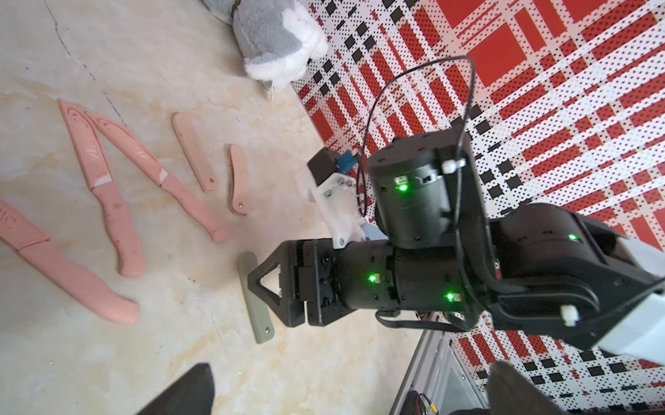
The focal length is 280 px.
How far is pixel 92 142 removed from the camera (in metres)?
0.284

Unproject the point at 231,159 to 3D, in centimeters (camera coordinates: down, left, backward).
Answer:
(-6.0, 13.5, -39.6)

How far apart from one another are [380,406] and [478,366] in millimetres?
338

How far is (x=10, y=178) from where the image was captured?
23.5 cm

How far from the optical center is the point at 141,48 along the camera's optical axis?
377 millimetres

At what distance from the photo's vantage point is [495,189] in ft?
1.709

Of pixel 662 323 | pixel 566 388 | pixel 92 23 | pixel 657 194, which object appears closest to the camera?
pixel 662 323

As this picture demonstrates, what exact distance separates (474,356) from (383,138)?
1.627ft

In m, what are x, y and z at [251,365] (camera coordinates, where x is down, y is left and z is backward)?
(0.156, 0.083, -0.300)

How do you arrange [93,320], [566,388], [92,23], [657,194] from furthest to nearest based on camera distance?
[566,388]
[657,194]
[92,23]
[93,320]

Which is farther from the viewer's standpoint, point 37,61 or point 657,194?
point 657,194

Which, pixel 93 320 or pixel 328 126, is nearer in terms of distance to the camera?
pixel 93 320

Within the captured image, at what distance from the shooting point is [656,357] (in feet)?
0.536

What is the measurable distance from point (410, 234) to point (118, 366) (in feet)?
0.798

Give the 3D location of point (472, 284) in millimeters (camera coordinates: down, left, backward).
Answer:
(48, -94, -183)

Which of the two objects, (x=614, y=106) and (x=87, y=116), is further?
(x=614, y=106)

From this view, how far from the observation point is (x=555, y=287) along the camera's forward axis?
0.153 m

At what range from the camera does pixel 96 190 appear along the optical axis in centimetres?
27.0

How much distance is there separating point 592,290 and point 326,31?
0.644 metres

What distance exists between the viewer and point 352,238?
0.870 ft

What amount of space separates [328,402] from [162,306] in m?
0.217

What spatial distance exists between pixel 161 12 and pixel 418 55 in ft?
1.390

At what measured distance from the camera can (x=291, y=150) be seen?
51.3cm
